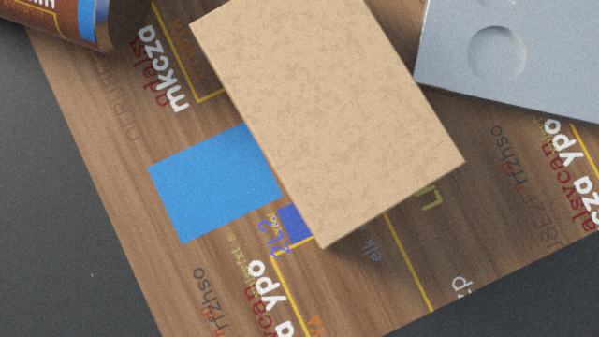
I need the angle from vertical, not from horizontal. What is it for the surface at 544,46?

90 degrees.

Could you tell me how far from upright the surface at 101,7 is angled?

35 degrees.

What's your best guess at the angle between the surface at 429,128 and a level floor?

0 degrees.

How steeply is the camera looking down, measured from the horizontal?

84 degrees.

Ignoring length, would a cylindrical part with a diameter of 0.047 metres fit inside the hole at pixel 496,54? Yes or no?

No.

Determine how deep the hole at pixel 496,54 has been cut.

0.004 metres.

